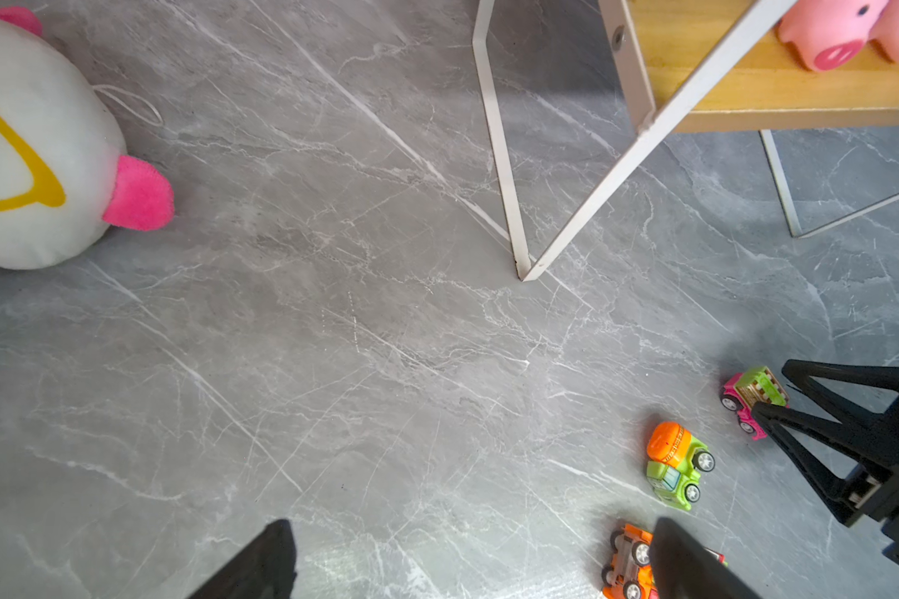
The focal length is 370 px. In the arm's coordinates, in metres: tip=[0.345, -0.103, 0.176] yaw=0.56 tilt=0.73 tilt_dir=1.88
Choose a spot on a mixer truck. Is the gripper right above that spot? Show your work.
Mixer truck: pixel (677, 466)
Going straight down, the gripper lands at: (424, 469)
Gap right in the picture ≈ 0.176 m
Gap up in the picture ≈ 0.000 m
Picture right, in the arm's axes = (cos(yaw), sin(yaw)) = (cos(0.56), sin(0.56)) = (0.847, 0.531)
Picture up, in the arm's axes = (-sin(yaw), cos(yaw)) = (-0.531, 0.847)
Move = gap right · picture right + gap up · picture up = 0.176 · (0.847, 0.531) + 0.000 · (-0.531, 0.847) = (0.149, 0.093) m
New position = tip + move = (0.345, -0.103) + (0.149, 0.093) = (0.494, -0.010) m
Distance to move = √(0.149² + 0.093²) = 0.176 m
Lined up (within 0.02 m)? 0.176 ≥ 0.02, so no
